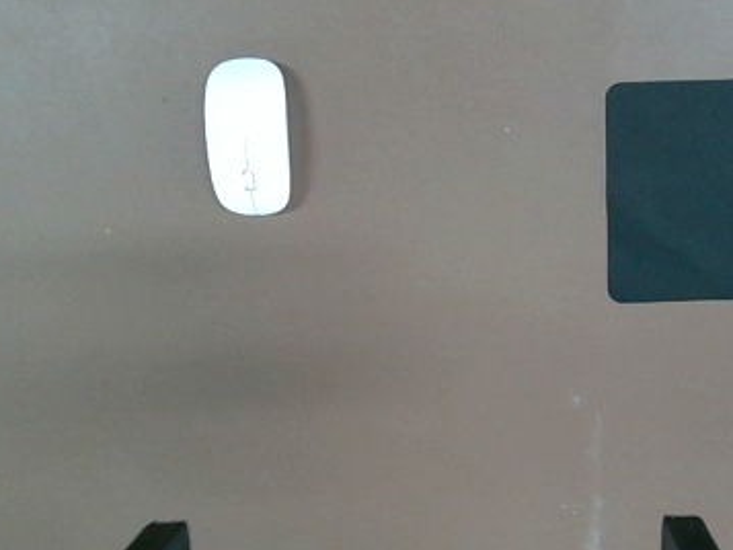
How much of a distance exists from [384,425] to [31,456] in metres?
0.28

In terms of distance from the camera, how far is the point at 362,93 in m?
0.57

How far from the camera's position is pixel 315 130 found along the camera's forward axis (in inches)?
23.11

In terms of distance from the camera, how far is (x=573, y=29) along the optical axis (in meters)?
0.54

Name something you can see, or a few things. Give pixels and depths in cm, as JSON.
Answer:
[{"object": "white oval mouse", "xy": [249, 138], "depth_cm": 59.0}]

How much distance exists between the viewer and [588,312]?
1.923ft

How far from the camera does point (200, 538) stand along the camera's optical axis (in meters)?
0.68

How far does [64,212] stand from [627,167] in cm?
42.1

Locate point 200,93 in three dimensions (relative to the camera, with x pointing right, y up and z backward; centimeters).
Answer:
(-11.9, 13.3, -59.4)

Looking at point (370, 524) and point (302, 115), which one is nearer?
point (302, 115)

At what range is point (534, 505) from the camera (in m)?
0.63

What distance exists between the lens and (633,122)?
548 mm

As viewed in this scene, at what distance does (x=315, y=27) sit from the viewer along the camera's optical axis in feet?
1.87

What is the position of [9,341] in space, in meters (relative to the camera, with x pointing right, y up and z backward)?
(-0.274, -0.051, -0.664)

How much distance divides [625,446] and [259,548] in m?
0.31

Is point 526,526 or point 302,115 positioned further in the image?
point 526,526

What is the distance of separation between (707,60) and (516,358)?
10.24 inches
